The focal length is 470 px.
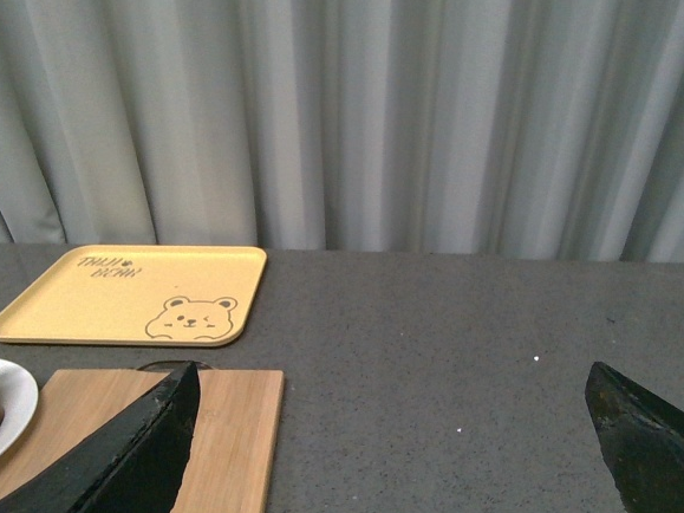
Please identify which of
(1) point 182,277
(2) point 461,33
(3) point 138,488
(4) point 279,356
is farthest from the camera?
(1) point 182,277

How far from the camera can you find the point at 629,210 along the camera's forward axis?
0.696 metres

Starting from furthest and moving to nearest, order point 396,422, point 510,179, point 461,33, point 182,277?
1. point 510,179
2. point 182,277
3. point 461,33
4. point 396,422

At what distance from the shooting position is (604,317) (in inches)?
23.07

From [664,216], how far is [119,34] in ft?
2.672

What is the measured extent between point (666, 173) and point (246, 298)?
0.627m

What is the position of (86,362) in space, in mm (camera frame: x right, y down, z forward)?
(-288, 120, 526)

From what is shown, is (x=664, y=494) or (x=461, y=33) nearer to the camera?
(x=664, y=494)

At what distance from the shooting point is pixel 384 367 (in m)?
0.511

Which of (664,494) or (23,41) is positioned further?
(23,41)

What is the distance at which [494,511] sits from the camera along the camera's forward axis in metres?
0.364

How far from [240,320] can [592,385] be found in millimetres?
519

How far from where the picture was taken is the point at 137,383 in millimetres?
475

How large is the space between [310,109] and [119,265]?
36.8 centimetres

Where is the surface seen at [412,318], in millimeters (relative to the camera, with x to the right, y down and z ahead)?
(89, 78, 590)

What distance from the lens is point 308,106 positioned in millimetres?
656

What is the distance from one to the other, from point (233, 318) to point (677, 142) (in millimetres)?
654

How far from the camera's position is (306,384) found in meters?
0.489

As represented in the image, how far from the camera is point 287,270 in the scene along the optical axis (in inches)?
27.62

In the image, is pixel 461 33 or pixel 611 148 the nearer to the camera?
pixel 461 33

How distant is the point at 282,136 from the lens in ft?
2.211

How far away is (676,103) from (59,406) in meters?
0.824

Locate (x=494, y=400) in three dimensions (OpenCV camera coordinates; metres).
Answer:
(0.153, 0.144, 0.467)
